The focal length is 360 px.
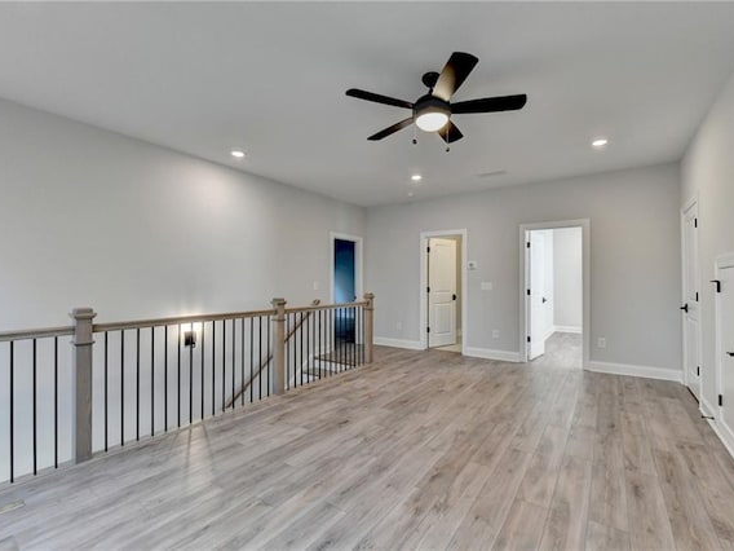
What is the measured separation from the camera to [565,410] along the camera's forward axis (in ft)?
11.8

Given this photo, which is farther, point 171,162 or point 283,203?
point 283,203

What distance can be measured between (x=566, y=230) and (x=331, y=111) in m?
7.67

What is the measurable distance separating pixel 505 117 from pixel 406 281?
152 inches

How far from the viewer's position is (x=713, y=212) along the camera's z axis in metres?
3.10

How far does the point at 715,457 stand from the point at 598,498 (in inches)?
48.9

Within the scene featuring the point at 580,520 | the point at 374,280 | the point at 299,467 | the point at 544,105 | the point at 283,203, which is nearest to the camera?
the point at 580,520

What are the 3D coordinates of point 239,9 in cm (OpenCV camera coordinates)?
(-72, -149, 199)

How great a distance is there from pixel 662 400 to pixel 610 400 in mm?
536

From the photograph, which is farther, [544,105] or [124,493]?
[544,105]

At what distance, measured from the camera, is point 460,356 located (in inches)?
236

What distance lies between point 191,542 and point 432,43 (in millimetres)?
3104

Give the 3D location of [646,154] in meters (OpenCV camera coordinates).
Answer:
(3.32, -1.43, 4.35)

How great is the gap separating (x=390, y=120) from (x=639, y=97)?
2039mm

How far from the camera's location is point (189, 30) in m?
2.14

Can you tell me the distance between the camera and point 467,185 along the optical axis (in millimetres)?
5669

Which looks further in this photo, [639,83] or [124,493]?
[639,83]

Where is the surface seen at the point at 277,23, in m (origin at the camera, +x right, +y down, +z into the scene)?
(-0.53, -1.48, 2.10)

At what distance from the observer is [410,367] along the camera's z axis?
518 centimetres

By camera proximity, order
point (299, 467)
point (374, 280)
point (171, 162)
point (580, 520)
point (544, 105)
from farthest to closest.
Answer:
point (374, 280), point (171, 162), point (544, 105), point (299, 467), point (580, 520)

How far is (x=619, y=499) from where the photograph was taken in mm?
2130

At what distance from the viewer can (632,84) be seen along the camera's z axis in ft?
9.19

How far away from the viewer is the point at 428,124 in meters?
2.50
